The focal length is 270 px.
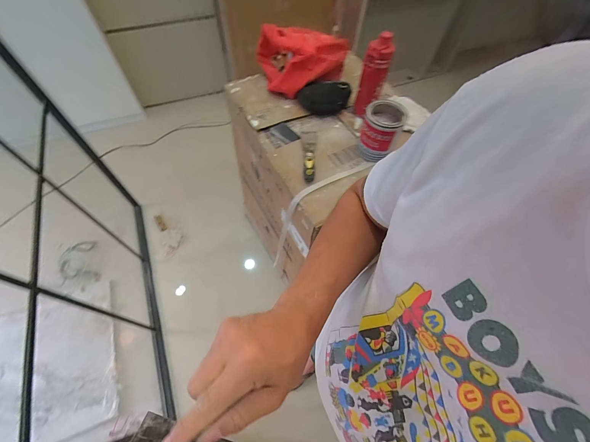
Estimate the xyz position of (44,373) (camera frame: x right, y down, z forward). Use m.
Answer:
(-1.120, 0.682, 1.193)

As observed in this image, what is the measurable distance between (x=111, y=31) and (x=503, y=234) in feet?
9.539

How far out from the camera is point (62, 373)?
1.214m

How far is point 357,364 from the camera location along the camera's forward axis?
0.302 m

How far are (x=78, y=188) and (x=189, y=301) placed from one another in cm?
80.9

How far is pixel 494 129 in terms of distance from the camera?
0.622 ft

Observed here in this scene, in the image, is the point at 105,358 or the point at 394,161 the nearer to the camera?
the point at 394,161

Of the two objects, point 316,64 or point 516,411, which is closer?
point 516,411

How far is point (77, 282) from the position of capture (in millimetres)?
1371

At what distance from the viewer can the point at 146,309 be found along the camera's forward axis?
53.85 inches

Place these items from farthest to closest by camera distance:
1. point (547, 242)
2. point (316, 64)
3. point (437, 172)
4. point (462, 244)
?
point (316, 64) → point (437, 172) → point (462, 244) → point (547, 242)

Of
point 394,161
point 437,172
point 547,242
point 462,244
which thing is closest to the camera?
point 547,242

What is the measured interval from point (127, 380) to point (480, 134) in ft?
5.149

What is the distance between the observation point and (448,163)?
0.218 metres

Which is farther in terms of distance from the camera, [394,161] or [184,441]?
[394,161]

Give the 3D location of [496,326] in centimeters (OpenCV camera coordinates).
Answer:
(13.6, 7.1, 18.0)

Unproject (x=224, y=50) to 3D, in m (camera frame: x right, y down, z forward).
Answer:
(-0.554, -1.344, 2.103)

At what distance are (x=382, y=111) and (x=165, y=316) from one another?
4.460 feet

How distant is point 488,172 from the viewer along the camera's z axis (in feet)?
0.631

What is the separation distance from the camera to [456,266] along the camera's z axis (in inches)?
8.02

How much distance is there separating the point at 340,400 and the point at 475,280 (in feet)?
0.780

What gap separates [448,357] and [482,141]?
0.561 feet

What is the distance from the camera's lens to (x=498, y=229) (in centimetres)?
18.0
